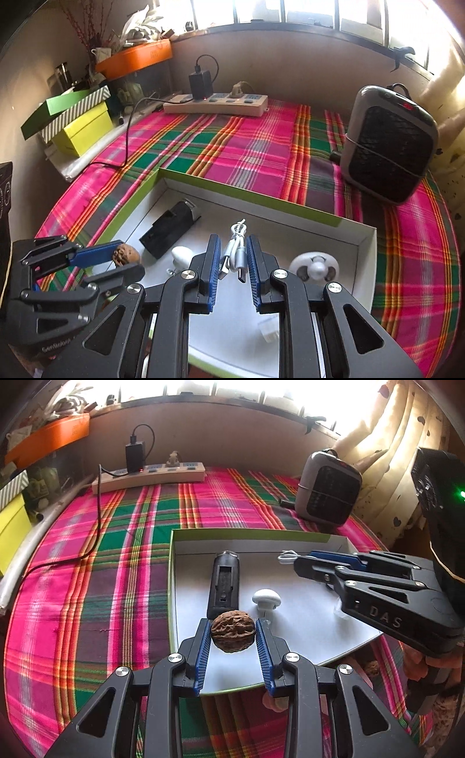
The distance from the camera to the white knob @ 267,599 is 14.7 cm.
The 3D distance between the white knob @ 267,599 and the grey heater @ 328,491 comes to 23.3 cm.
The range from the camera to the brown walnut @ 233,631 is 10.9 cm.
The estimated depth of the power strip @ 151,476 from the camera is 29.4 cm.
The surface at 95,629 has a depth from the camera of 12.3 cm.
